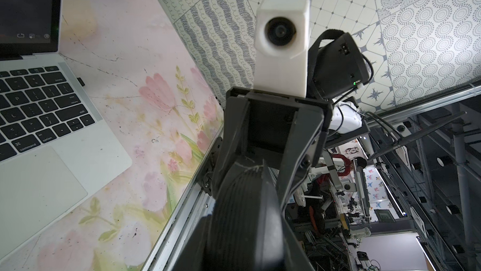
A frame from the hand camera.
The laptop lies roughly three hundred twelve millimetres from the fingertips.
The keyboard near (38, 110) is positioned to the gripper's left.
The keyboard lies ahead of the gripper tips, along the gripper axis, by one hundred seventy-five millimetres.
